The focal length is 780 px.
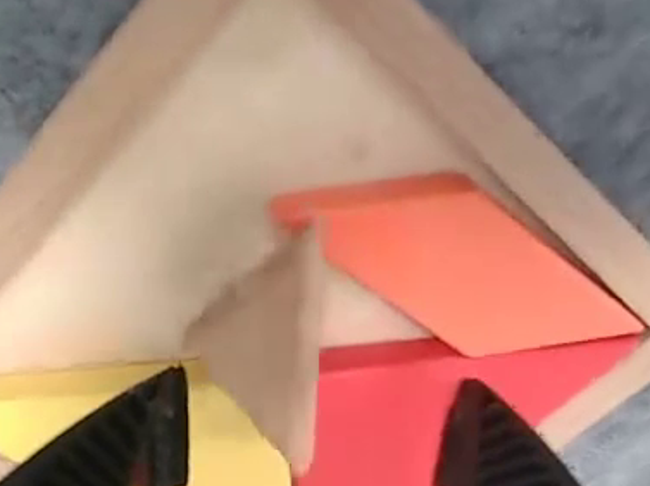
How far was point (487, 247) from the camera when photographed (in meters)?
0.147

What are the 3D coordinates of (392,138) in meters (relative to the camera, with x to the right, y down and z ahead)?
(0.012, -0.018, 0.140)

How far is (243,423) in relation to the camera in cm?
15.4

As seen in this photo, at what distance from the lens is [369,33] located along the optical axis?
0.131 meters

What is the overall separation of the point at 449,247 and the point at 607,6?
4.8 cm

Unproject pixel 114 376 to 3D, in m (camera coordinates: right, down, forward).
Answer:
(-0.041, 0.026, 0.148)

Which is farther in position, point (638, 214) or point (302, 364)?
point (638, 214)

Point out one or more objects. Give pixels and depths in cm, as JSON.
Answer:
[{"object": "plain wood-coloured triangle", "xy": [261, 338], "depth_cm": 13.5}, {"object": "red triangle", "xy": [376, 461], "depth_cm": 16.6}, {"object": "square wooden tray", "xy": [92, 143], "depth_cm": 12.6}]

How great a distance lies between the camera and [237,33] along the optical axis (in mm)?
123

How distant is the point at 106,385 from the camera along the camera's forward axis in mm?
147

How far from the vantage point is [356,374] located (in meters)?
0.153

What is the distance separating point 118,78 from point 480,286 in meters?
0.076

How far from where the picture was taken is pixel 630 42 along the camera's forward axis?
0.468ft

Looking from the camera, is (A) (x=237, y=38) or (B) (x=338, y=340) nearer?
(A) (x=237, y=38)

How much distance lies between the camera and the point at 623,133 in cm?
15.1

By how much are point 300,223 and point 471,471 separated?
0.176 feet

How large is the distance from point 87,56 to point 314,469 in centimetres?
9.5
